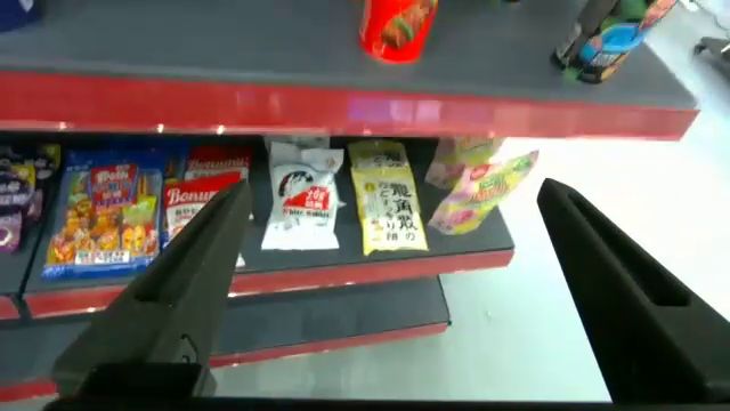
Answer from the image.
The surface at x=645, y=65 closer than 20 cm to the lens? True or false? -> false
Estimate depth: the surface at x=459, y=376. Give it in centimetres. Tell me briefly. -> Along the camera's viewing axis, the surface at x=459, y=376 is 119.0 cm out.
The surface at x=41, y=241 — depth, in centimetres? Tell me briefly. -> Relative to the camera, the surface at x=41, y=241 sits at a depth of 62.3 cm.
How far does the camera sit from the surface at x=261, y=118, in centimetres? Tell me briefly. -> Looking through the camera, the surface at x=261, y=118 is about 32.2 cm away.
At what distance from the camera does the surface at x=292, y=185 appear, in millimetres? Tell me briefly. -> The distance between the lens and the surface at x=292, y=185 is 715 mm.
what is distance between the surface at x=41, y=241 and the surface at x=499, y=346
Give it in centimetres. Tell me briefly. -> Taking depth into account, the surface at x=41, y=241 and the surface at x=499, y=346 are 126.0 cm apart.
